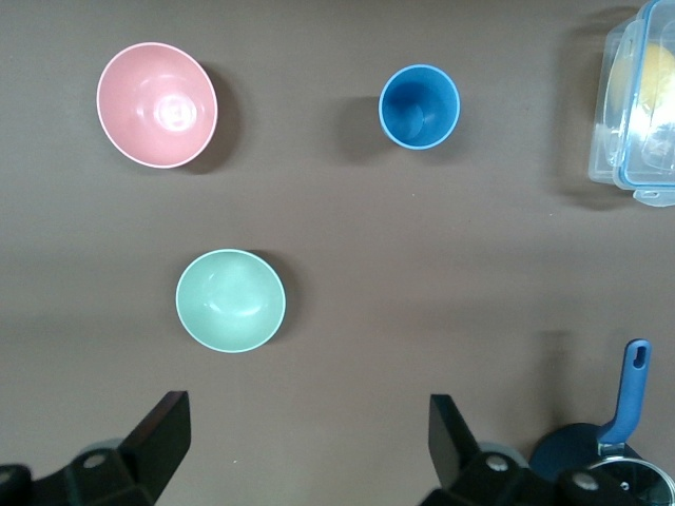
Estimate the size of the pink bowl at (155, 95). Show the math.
True size ≈ 13.5 cm
Edge pixels: (116, 146), (198, 64)
Size in the image = √((198 − 116)² + (146 − 64)²) = 116 px
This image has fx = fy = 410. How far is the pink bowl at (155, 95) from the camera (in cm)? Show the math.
Depth = focal length × true size ÷ size in the image = 410 × 13.5 ÷ 116 = 47.7 cm
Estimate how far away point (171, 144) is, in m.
0.501
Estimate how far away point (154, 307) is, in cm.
56.0
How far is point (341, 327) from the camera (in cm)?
57.1
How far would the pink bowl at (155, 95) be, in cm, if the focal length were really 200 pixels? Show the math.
Depth = focal length × true size ÷ size in the image = 200 × 13.5 ÷ 116 = 23.3 cm
